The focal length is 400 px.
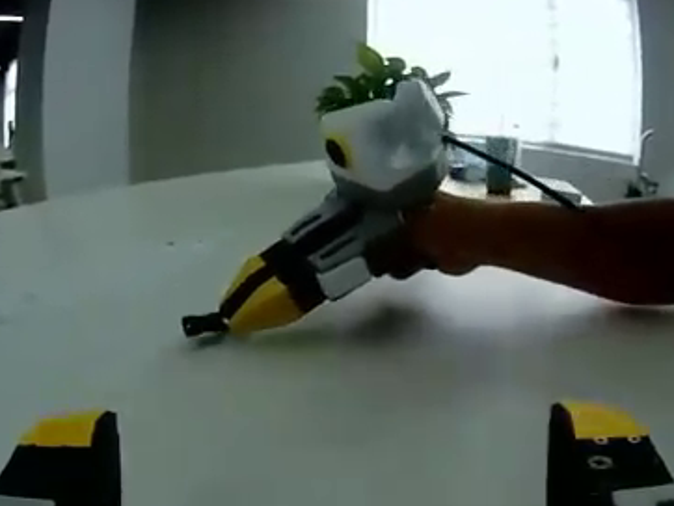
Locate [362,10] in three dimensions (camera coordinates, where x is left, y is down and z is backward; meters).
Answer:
(-0.170, -1.520, -2.141)

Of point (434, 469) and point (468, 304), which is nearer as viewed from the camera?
point (434, 469)

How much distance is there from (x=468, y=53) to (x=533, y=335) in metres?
2.294

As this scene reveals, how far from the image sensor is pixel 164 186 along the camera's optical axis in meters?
0.890

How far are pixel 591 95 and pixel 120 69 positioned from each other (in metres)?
2.913

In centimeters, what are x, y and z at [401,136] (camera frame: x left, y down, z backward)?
(-4.1, -7.3, -23.8)

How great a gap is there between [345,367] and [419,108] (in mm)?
167

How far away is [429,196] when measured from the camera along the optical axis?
0.265 meters

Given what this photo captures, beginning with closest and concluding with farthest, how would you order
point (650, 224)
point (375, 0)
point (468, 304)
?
point (650, 224) < point (468, 304) < point (375, 0)

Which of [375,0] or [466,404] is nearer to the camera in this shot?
[466,404]

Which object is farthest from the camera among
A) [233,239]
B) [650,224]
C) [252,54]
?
[252,54]

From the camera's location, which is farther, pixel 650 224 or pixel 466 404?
pixel 650 224

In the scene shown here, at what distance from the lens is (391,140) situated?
0.783 feet

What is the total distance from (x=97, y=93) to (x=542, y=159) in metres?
2.720

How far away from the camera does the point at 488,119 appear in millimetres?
2139

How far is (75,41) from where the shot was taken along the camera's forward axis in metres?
1.716

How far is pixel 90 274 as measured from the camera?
0.350 metres

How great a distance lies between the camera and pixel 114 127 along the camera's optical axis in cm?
217.3

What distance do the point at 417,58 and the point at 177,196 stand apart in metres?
1.995

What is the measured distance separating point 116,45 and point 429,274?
100.50 inches

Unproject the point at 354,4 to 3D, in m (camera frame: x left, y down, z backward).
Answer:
(-0.124, -1.569, -2.145)

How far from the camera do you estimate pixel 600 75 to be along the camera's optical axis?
68.58 inches

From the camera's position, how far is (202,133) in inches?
111.53
